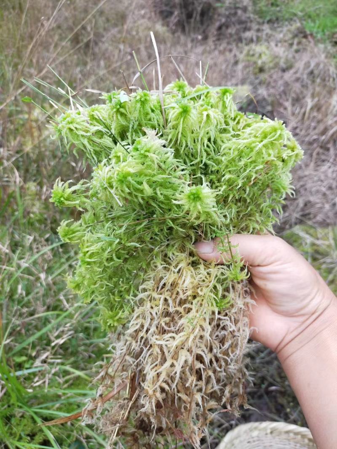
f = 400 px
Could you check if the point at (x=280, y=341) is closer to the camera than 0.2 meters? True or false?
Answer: false
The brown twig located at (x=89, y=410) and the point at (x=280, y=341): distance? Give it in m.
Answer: The distance is about 0.169 meters.
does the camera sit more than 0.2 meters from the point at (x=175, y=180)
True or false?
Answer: true
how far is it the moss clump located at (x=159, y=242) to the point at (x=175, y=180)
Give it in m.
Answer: It comes to 0.050 meters.
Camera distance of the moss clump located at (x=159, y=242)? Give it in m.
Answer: About 0.275 meters.
